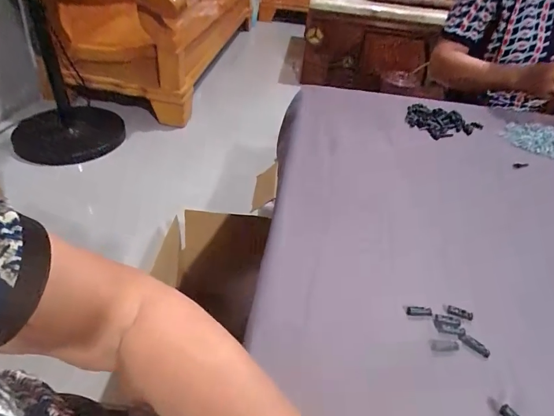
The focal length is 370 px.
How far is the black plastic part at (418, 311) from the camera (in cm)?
39.5
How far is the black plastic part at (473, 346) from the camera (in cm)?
37.3
